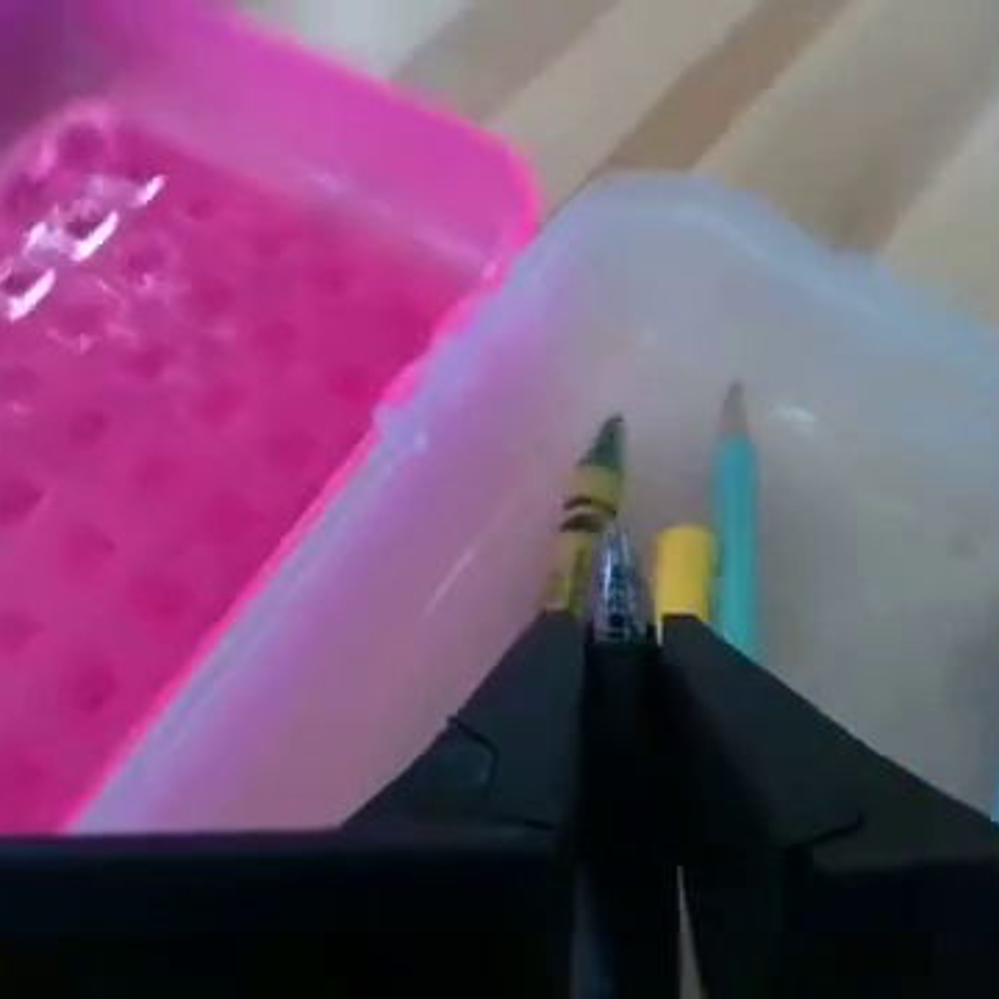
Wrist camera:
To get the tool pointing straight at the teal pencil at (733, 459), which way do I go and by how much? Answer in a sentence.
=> I'd say 2.2cm right and 0.9cm up.
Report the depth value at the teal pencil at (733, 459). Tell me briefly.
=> 15.9cm from the camera.
